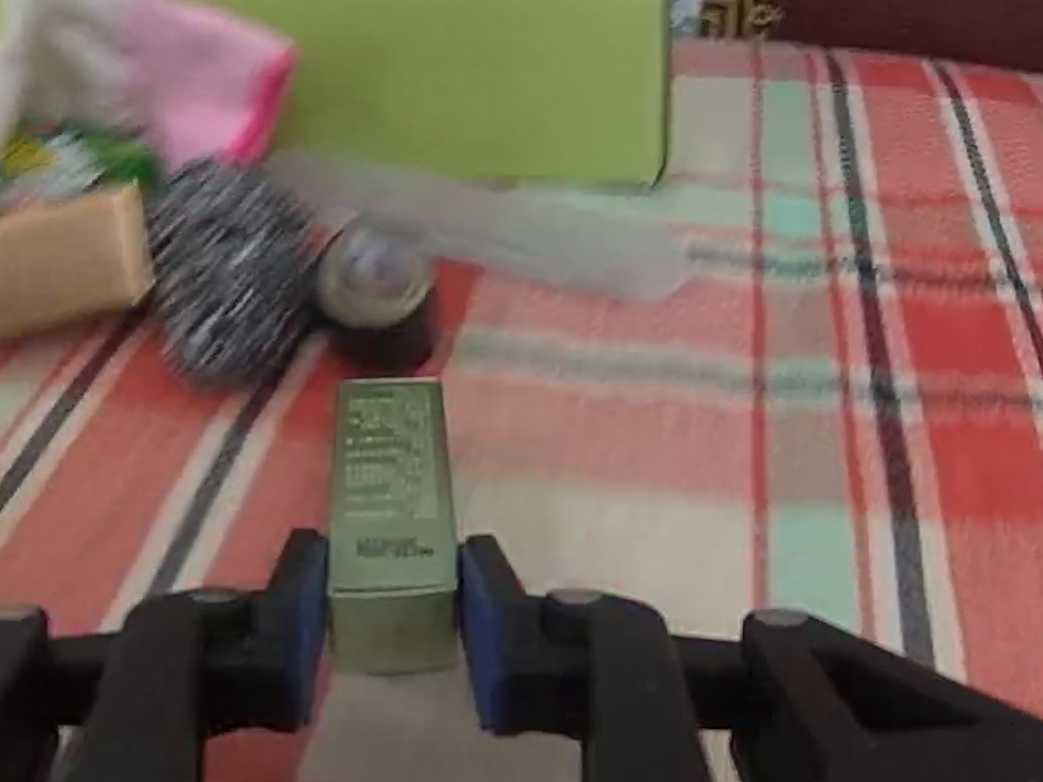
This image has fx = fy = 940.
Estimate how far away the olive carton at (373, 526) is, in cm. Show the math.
Physical span ≈ 1.9 cm
Edges: (327, 528), (455, 525)
Apparent span = √((455 − 327)² + (528 − 525)²) = 128 px
Distance from the camera = focal length × physical span / apparent span = 940 × 1.9 / 128 = 14.0 cm
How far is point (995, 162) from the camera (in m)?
0.28
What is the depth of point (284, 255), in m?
0.23
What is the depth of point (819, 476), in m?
0.19
